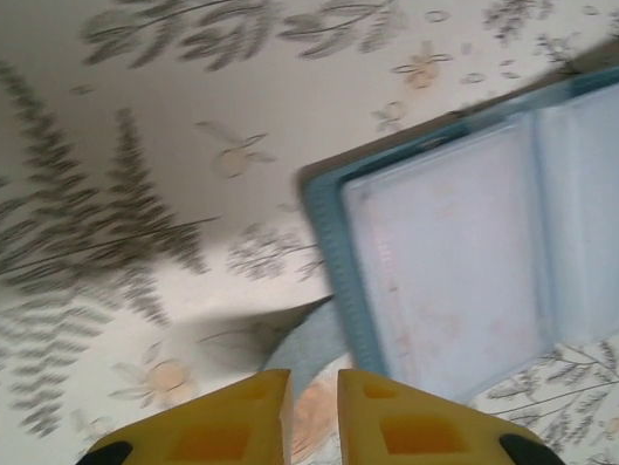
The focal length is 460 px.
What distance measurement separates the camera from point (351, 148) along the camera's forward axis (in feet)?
0.451

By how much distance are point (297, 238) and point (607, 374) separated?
17.2cm

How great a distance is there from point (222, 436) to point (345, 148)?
9.0 centimetres

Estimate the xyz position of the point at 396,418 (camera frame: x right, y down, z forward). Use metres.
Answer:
(0.013, 0.028, 0.070)

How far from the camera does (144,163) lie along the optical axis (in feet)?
0.390

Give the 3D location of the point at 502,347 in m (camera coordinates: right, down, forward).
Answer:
(0.075, 0.045, 0.179)

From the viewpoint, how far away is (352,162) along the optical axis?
0.454 feet

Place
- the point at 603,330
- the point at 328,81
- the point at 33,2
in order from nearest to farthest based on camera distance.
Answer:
the point at 33,2, the point at 328,81, the point at 603,330

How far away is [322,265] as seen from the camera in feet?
0.473

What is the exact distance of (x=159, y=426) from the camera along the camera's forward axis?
68 millimetres

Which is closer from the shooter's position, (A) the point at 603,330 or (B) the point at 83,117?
(B) the point at 83,117

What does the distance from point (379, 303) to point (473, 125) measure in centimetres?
6.6

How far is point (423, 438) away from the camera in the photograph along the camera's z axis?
0.236 feet

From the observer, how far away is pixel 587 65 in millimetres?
159

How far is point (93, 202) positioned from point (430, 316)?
0.110m

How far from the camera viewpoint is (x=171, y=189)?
123mm

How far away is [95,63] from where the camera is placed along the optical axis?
109 millimetres

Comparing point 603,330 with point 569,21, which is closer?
point 569,21

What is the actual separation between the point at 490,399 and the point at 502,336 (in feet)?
0.109

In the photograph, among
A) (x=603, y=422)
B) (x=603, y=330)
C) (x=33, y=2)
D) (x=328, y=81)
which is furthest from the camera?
(x=603, y=422)

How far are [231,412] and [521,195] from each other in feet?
0.434

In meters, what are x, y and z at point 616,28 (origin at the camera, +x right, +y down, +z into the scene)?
(0.108, -0.072, 0.158)
